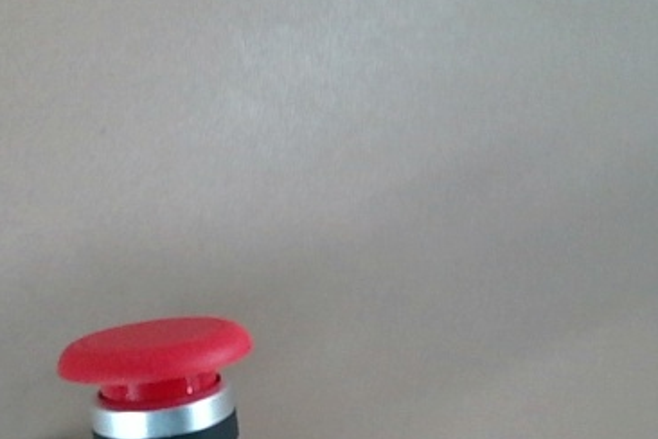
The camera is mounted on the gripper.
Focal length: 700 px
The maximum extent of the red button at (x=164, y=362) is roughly 3.9 cm.
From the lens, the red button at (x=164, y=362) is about 13.5 cm away.
